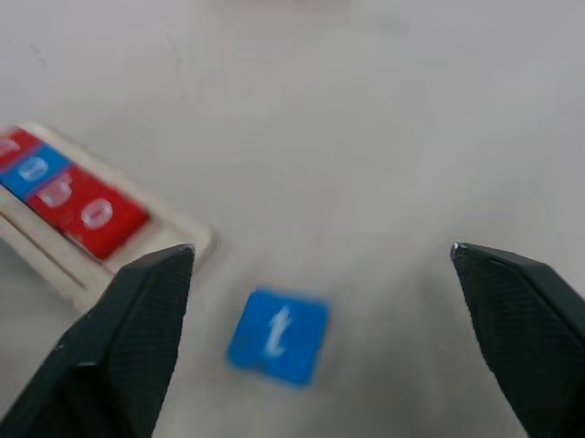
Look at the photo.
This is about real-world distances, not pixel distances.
How distant is the spot at pixel <153, 314> from the spot at pixel <29, 144>? Tell me briefly. Approximately 20.7 cm.
Find which of the spot at pixel <337, 370> and the spot at pixel <153, 314> lies farther from the camera. Tell me briefly. Looks like the spot at pixel <337, 370>.
Looking at this photo, what's the depth of the spot at pixel <129, 329>? Tell me briefly. Around 6.3 cm.
How much further from the camera does the spot at pixel <95, 183> appear to be than the spot at pixel <338, 263>? Tell me briefly. 3.9 cm.
Is the spot at pixel <178, 245> nearer the camera than the spot at pixel <29, 144> is? Reply YES or NO. YES.
